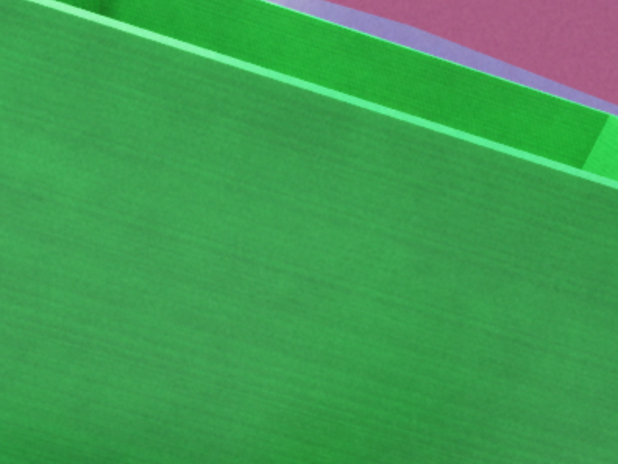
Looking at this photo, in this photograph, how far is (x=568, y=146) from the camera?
1.606 feet

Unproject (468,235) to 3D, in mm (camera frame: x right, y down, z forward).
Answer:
(52, 1, 212)

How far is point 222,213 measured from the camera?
0.21 m

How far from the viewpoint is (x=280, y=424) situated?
0.24 meters

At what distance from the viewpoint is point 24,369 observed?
0.24 m

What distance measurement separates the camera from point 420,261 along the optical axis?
0.22 metres

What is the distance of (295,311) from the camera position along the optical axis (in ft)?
0.74

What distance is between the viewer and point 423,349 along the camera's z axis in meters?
0.23

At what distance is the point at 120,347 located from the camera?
0.764 feet

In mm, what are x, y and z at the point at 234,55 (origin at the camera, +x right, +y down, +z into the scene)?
(-54, -127, 474)

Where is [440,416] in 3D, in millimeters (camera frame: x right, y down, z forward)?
(49, 69, 239)

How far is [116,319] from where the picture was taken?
0.750 ft
